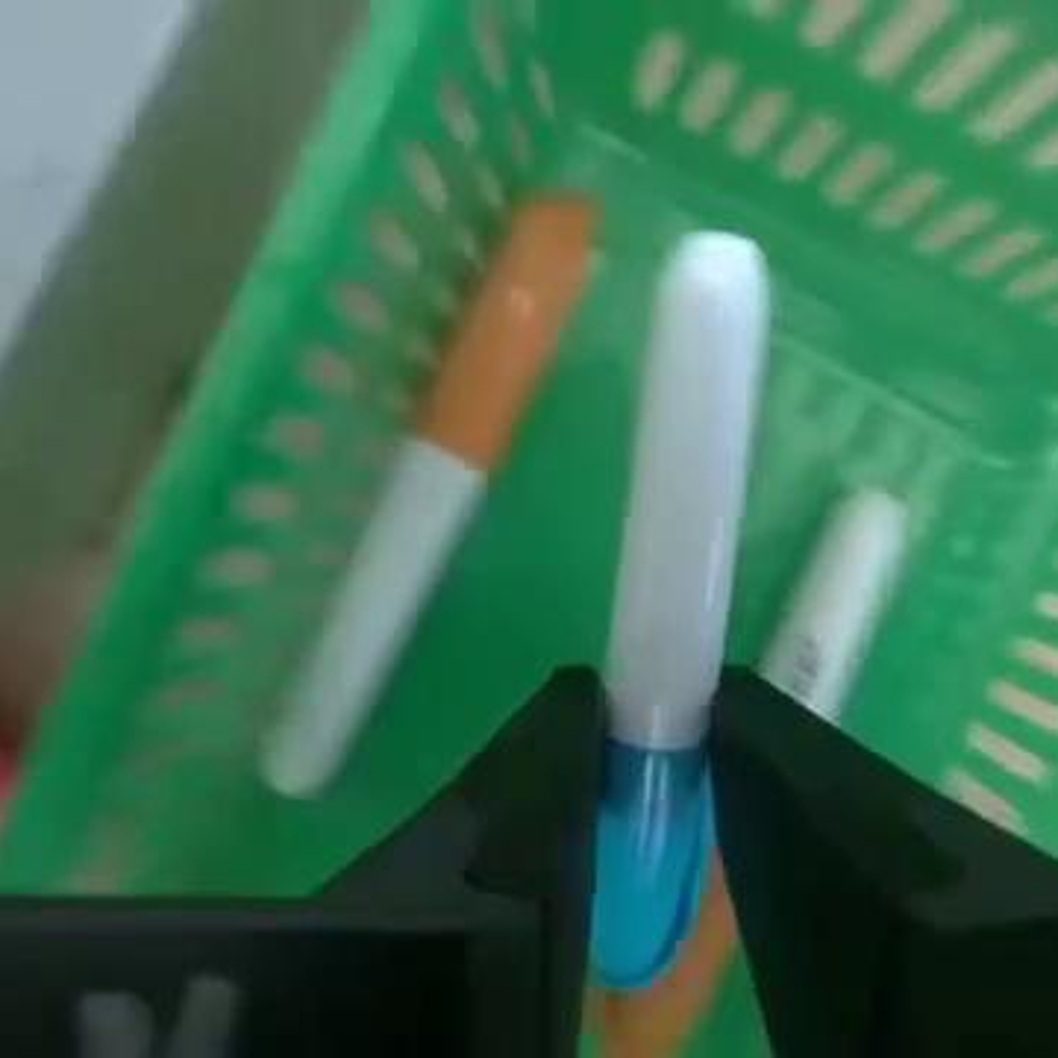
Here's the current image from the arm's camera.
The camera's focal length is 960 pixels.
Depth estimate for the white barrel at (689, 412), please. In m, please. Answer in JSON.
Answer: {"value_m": 0.087}
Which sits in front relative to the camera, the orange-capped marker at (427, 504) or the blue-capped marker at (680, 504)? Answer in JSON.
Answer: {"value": "blue-capped marker"}
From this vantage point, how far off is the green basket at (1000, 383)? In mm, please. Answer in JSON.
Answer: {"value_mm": 133}
